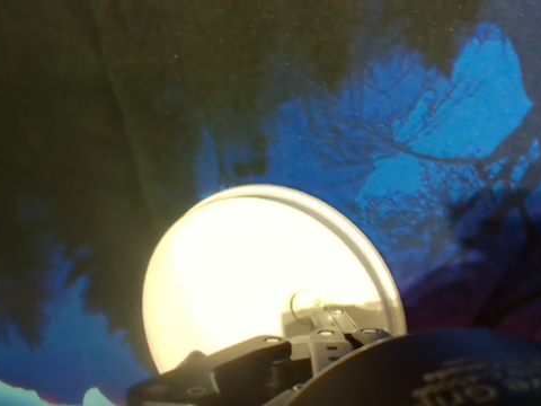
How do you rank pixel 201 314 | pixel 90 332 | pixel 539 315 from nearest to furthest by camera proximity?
1. pixel 539 315
2. pixel 201 314
3. pixel 90 332

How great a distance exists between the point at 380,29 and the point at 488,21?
0.044 m

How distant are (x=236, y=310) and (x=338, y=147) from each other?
0.095m

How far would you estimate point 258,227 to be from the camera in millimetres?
245

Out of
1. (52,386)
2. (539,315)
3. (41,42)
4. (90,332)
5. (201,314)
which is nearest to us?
(539,315)

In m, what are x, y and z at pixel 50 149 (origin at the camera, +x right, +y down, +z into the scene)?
(-0.142, -0.035, 0.324)

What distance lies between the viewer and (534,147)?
216 mm

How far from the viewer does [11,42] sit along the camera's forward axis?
32.2cm

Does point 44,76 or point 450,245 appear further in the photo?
point 44,76

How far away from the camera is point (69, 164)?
1.046 ft

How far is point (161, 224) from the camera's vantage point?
298 mm

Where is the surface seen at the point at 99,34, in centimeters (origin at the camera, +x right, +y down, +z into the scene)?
(-9.9, -9.8, 29.4)

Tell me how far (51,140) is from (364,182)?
203 mm

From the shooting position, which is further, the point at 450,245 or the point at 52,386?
the point at 52,386

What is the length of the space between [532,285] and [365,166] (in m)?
0.088

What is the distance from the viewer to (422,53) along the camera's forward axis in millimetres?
227

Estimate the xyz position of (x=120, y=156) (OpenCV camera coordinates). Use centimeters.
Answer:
(-9.0, -2.8, 30.2)

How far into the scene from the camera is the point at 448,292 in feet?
0.786

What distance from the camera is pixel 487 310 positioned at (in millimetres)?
234

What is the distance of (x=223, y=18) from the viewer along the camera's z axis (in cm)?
26.2

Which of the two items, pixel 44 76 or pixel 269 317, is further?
pixel 44 76

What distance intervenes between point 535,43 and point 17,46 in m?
0.292

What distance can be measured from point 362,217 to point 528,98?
3.37 inches
